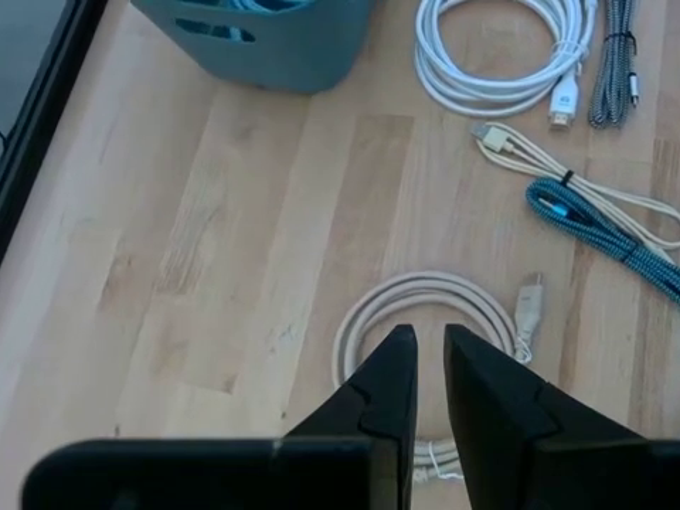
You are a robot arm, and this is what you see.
<question>How much farther away does the point at 23,312 sit than the point at 296,313?</question>
<answer>6.4 centimetres</answer>
<question>Please tell me the depth of the point at 157,325 as seen from the camera.</question>
<answer>39.1 centimetres</answer>
<question>What's the depth to the point at 220,174?</question>
<answer>41.4 centimetres</answer>
<question>How far is the point at 281,121 from me, looking through this camera?</question>
<answer>41.3 centimetres</answer>
<question>Which object lies further away from the lens, the point at 675,296 or the point at 418,54?</question>
<answer>The point at 418,54</answer>
